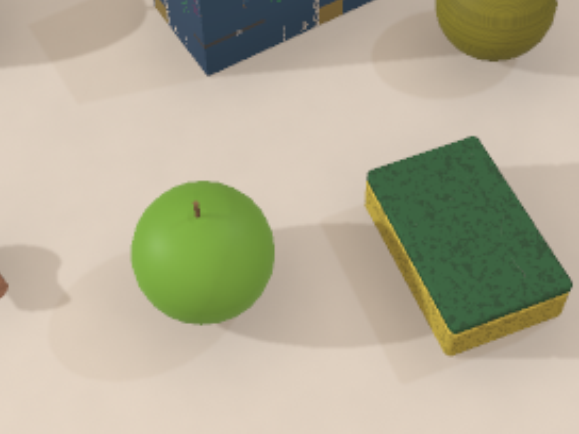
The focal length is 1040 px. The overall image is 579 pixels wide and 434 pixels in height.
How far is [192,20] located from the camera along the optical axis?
57.1 centimetres

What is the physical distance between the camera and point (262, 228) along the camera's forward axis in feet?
1.58

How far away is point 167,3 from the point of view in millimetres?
600

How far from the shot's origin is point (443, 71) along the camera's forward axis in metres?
0.60

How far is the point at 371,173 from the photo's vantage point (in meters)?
0.52

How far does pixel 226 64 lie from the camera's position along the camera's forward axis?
0.60 meters

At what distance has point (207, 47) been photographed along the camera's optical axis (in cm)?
57.6

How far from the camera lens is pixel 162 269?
465mm

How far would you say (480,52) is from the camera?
571 millimetres

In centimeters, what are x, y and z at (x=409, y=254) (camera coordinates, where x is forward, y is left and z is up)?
(49.7, -5.7, -1.7)
